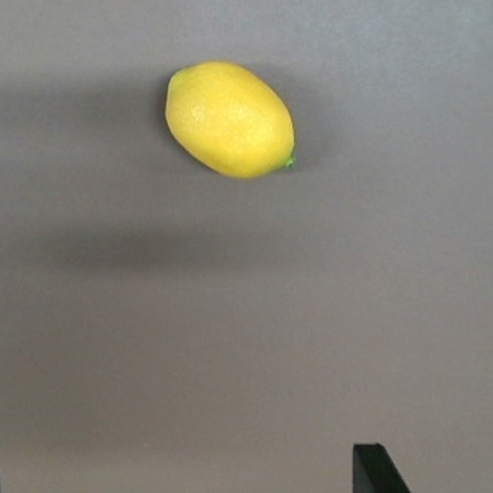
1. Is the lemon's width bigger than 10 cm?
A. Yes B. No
B
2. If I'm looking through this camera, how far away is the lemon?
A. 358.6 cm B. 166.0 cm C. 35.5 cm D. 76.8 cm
C
